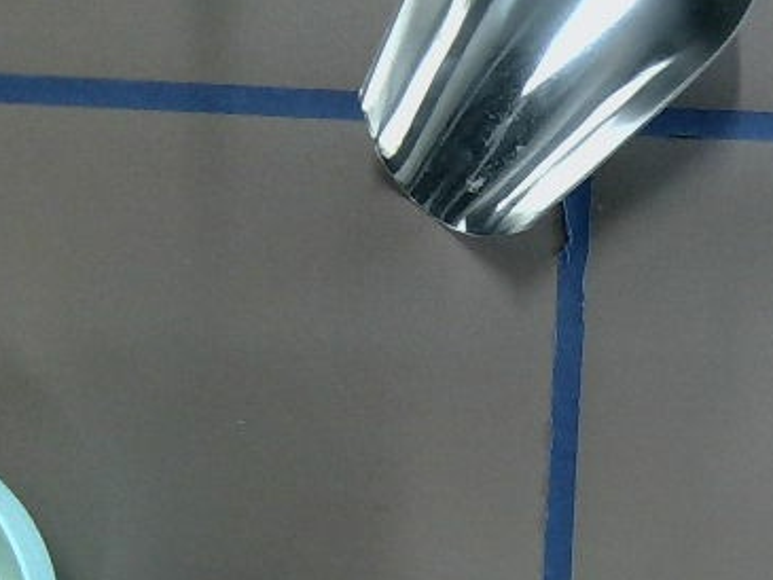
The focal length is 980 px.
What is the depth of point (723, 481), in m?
0.350
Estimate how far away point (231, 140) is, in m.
0.343
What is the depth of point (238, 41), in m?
0.341
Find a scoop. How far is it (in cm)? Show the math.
Pixel: (549, 28)
Opposite edges: (369, 73), (697, 73)
Apparent size = 697 - 369 = 328 px
Physical size ≈ 11.1 cm
Depth = focal length · physical size / apparent size = 980 · 11.1 / 328 = 33.2 cm
